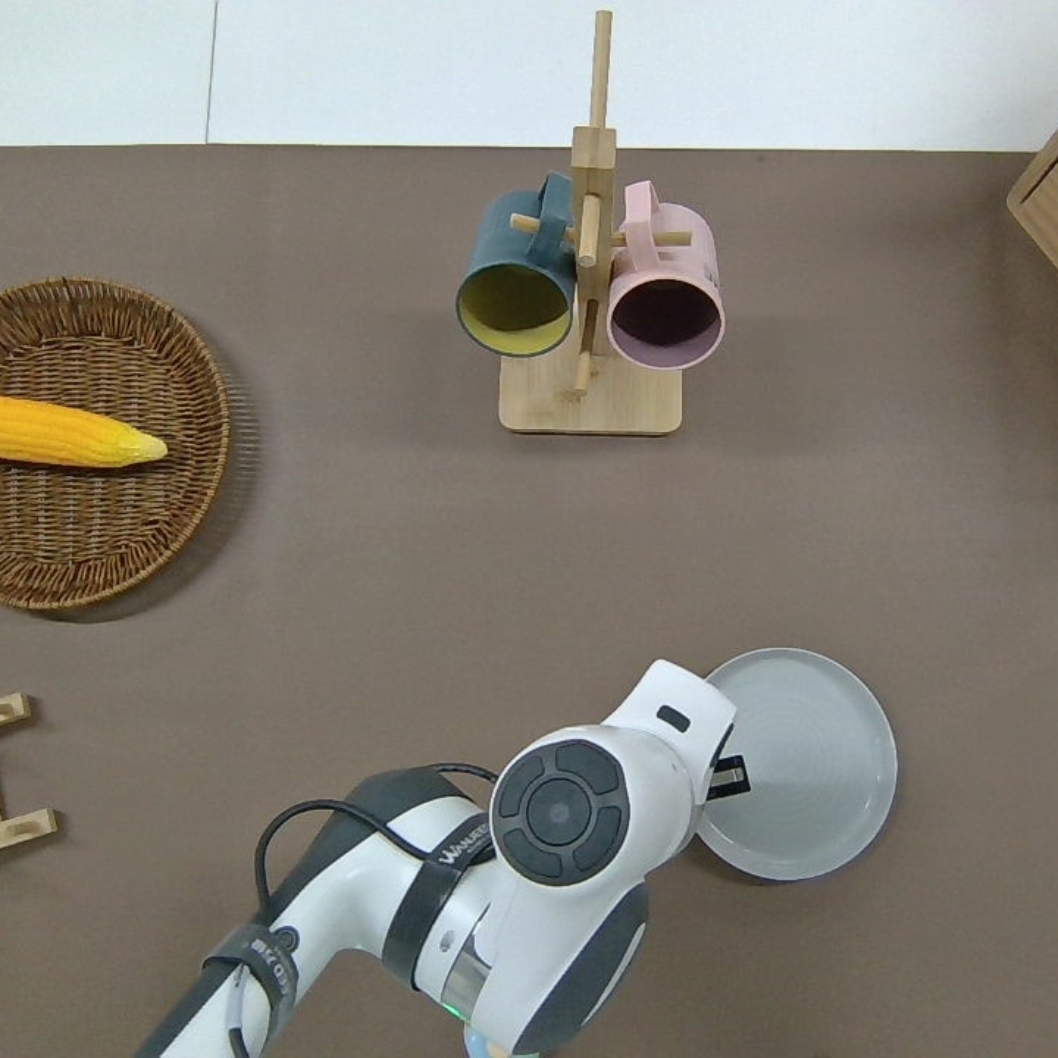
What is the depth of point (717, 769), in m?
0.750
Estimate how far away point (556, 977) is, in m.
0.512
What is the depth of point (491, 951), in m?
0.511
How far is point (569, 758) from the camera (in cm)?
50.4
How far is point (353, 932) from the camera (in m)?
0.541
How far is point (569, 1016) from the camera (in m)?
0.515
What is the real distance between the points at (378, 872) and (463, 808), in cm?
5.9
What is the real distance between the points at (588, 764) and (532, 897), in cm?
6.8
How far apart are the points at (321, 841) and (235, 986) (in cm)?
8.9
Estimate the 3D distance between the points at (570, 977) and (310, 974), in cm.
13.1
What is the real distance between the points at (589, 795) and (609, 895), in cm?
5.8
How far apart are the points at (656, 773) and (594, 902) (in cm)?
7.2
